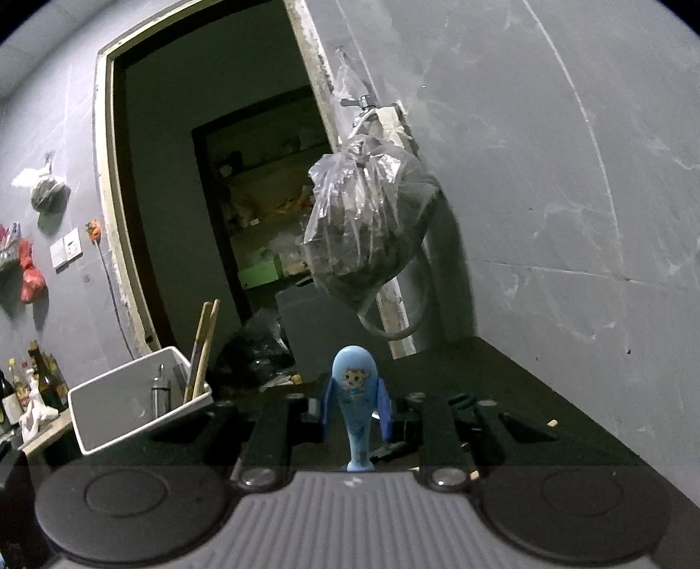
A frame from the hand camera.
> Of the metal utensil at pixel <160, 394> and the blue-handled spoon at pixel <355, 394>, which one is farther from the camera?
The metal utensil.
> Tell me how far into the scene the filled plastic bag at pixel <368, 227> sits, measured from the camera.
That's 47.2 cm.
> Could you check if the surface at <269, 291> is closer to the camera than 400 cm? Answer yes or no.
Yes.
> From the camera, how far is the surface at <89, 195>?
The depth is 74.2 cm.
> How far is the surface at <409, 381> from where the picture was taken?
44.6 cm or so.
